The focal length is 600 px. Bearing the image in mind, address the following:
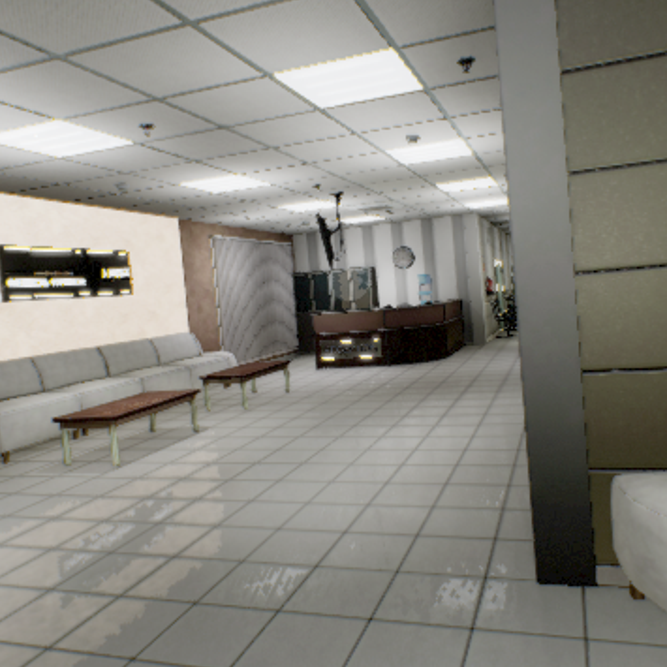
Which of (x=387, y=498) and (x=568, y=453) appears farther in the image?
(x=387, y=498)

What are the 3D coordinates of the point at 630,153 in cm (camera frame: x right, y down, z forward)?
(145, -88, 280)

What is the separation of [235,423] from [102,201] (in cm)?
409

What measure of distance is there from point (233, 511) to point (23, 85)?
3498mm

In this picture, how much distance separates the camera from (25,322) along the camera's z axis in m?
8.51

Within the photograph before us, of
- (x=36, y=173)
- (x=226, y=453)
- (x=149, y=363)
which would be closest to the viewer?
(x=226, y=453)

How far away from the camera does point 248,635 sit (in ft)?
9.79

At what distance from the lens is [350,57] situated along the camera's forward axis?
430 cm

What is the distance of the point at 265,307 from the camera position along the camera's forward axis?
14.6 metres

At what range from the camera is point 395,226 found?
1548 cm

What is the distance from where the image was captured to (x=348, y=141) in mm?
6704

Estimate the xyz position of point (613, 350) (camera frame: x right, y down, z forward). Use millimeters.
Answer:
(1406, 81, 2920)

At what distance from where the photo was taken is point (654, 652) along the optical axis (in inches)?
97.4

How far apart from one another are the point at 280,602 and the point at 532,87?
2.97 m

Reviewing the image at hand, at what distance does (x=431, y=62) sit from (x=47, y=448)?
6.40 meters

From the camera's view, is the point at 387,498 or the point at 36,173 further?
the point at 36,173

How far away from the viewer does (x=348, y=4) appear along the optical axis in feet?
11.4

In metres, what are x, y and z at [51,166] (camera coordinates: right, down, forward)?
(-3.12, -1.88, 6.89)

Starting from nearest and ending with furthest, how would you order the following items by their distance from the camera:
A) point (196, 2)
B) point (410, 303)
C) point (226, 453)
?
point (196, 2) < point (226, 453) < point (410, 303)

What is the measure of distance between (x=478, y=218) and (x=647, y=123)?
505 inches

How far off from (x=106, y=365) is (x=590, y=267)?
321 inches

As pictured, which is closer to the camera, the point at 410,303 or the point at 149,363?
the point at 149,363

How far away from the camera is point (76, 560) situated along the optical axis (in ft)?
13.6
